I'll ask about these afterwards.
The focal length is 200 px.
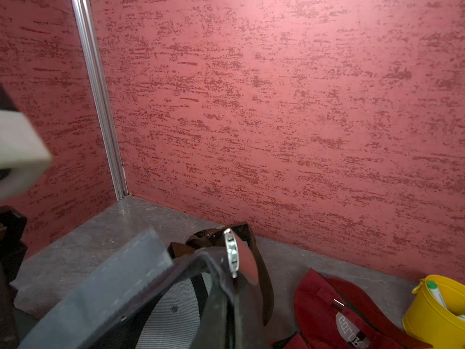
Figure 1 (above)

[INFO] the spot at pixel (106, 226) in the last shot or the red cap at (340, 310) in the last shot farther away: The spot at pixel (106, 226) in the last shot.
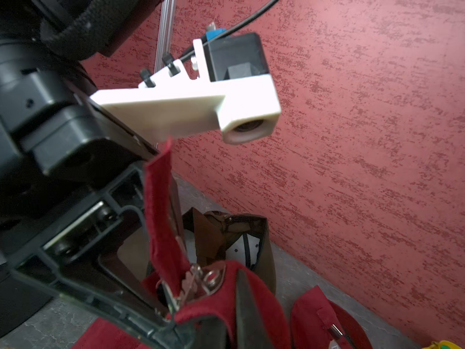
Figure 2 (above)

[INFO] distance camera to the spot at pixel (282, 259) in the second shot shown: 580 mm.
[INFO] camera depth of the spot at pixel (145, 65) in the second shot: 698 mm.
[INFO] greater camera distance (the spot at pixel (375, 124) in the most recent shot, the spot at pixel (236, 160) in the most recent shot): The spot at pixel (236, 160) in the most recent shot.
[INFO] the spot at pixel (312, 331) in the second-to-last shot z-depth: 384 mm.
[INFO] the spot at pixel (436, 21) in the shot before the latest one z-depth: 331 mm.
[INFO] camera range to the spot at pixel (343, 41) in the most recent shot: 425 mm.
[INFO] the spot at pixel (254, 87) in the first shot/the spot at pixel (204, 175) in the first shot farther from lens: The spot at pixel (204, 175) in the first shot.
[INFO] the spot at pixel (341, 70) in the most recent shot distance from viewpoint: 439 mm.
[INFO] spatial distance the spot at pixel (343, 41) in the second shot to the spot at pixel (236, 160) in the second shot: 394 mm.
